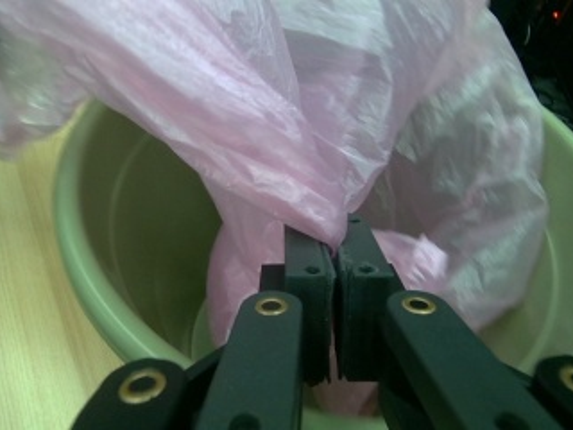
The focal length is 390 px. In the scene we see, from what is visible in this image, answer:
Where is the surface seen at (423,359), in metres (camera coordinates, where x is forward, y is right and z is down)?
(0.057, 0.020, 0.021)

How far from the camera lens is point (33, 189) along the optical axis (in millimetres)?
380

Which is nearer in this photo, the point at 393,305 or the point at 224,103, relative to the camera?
the point at 393,305

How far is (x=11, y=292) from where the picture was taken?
0.311 m

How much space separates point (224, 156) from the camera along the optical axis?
103mm

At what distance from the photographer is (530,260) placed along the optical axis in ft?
0.547

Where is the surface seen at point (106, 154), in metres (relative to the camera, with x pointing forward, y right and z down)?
(0.173, -0.080, -0.027)

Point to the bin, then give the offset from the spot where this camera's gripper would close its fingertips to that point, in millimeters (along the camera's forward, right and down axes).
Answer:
(119, 242), offset (66, -86, 6)

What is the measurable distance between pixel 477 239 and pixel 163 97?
0.470 ft

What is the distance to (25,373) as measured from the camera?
0.274 metres

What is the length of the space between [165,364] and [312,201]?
0.050 metres

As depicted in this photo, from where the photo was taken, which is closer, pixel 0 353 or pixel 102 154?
pixel 102 154

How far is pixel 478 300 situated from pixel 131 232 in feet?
0.530

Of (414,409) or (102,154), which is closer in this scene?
(414,409)

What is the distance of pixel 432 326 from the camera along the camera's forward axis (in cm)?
6.3

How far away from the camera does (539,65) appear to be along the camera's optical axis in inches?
70.03

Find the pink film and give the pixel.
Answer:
[316,192]

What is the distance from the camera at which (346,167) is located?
0.135m

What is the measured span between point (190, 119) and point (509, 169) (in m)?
0.139
